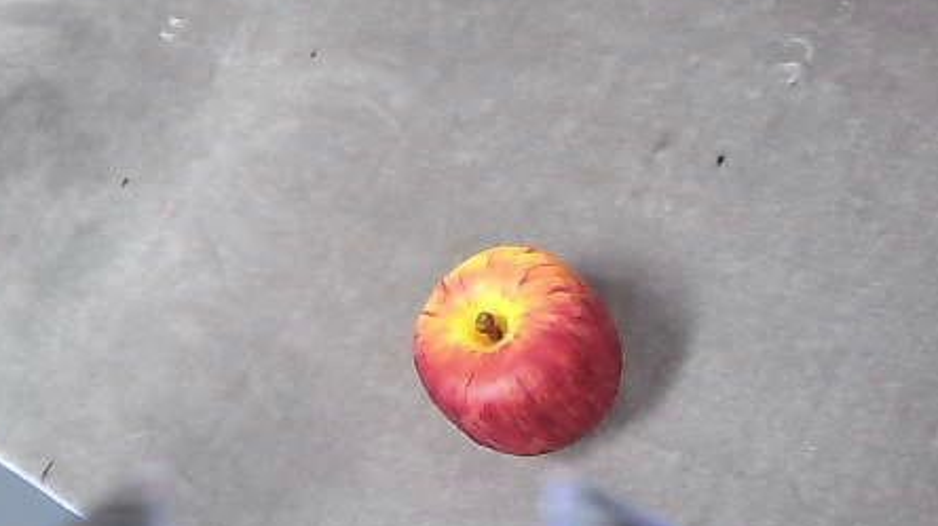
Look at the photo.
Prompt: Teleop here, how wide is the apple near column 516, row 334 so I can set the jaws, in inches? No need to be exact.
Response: The apple near column 516, row 334: about 3 in.

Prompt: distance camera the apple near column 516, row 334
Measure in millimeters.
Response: Roughly 321 mm from the viewpoint.

